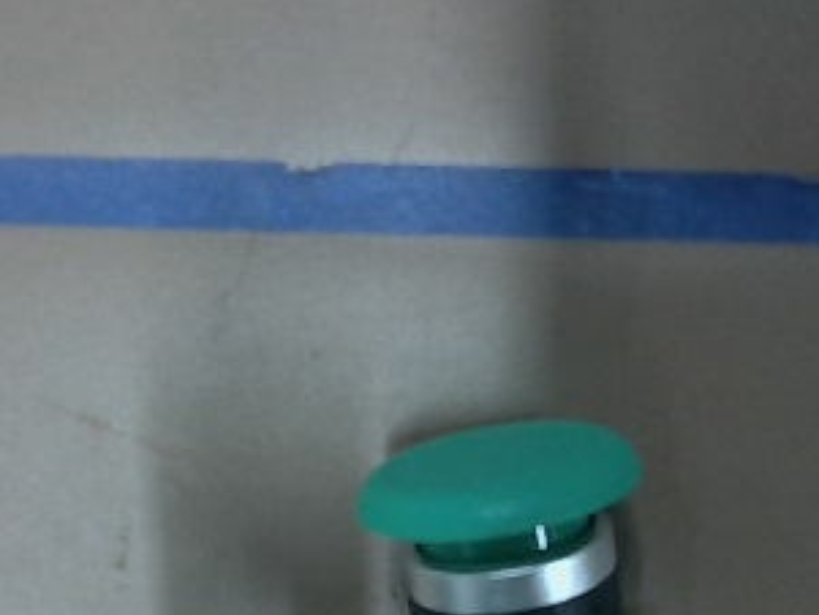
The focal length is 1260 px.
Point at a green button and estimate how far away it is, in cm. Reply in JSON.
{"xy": [523, 483], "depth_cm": 16.3}
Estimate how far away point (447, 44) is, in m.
0.177
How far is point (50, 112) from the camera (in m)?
0.180
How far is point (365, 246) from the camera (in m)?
0.183
